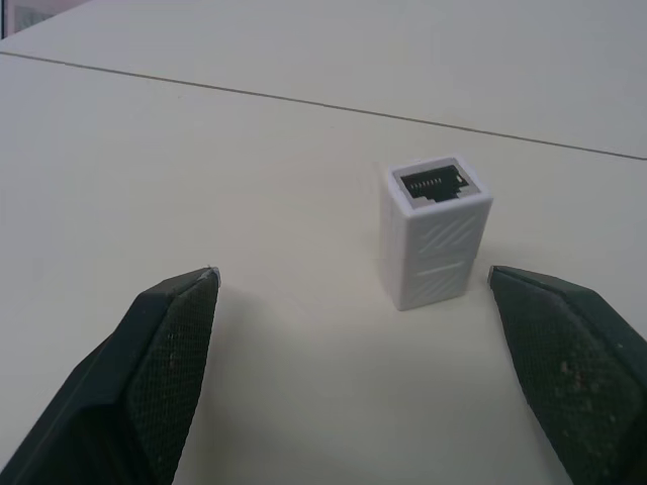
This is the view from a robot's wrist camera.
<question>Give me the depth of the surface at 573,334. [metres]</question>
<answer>The surface at 573,334 sits 0.067 metres from the camera.</answer>
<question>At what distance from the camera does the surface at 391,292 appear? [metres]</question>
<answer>From the lens, the surface at 391,292 is about 0.115 metres away.</answer>
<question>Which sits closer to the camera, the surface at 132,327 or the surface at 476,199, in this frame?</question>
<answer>In the depth comparison of the surface at 132,327 and the surface at 476,199, the closer one is the surface at 132,327.</answer>
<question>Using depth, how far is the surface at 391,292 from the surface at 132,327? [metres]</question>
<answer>The actual distance between the surface at 391,292 and the surface at 132,327 is close to 0.071 metres.</answer>
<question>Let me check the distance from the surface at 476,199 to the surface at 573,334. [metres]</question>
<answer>Going straight from the surface at 476,199 to the surface at 573,334 covers 0.037 metres.</answer>
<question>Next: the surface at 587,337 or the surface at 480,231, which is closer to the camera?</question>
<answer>Of the surface at 587,337 and the surface at 480,231, the camera is closer to the surface at 587,337.</answer>
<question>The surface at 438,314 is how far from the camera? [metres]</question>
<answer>From where the picture was taken, the surface at 438,314 is about 0.115 metres away.</answer>
